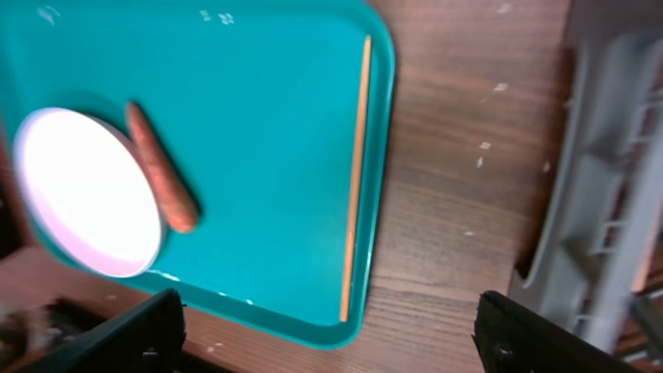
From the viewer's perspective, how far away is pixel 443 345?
293 millimetres

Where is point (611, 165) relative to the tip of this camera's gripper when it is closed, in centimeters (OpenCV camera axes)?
(13.7, -4.4, 6.6)

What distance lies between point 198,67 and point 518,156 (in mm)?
253

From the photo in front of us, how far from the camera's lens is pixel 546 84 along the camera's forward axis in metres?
0.206

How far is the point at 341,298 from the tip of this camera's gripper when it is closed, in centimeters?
22.6

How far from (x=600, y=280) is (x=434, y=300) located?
0.156 m

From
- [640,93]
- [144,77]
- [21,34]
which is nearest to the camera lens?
[640,93]

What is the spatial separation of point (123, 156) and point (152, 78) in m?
0.086

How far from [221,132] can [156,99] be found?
6.9 cm

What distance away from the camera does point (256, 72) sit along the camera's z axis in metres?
0.262

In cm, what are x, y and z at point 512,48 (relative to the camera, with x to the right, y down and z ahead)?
(11.3, -8.4, 20.5)

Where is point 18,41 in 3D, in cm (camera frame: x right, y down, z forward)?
(-30.8, -14.2, 33.1)

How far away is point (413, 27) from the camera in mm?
219

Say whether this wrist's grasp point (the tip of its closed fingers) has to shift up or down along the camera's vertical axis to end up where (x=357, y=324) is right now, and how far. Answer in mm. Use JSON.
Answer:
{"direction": "down", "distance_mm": 90}

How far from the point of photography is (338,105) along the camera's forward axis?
0.820 feet

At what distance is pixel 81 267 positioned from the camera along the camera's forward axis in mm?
411

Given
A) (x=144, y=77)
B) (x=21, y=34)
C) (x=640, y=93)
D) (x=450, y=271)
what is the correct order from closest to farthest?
(x=640, y=93)
(x=450, y=271)
(x=144, y=77)
(x=21, y=34)

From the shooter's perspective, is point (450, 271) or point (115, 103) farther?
point (115, 103)

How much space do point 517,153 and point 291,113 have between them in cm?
16.4

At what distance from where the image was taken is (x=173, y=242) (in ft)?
1.166

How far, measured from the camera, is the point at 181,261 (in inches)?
14.20

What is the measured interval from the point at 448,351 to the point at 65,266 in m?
0.477

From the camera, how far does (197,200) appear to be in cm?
32.4

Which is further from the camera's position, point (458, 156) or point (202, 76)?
point (202, 76)

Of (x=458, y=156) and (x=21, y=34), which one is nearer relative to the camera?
(x=458, y=156)

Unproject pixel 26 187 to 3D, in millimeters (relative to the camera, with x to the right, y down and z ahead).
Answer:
(-337, 2, 371)

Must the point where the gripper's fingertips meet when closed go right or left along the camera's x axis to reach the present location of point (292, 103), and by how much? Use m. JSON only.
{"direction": "left", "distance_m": 0.028}
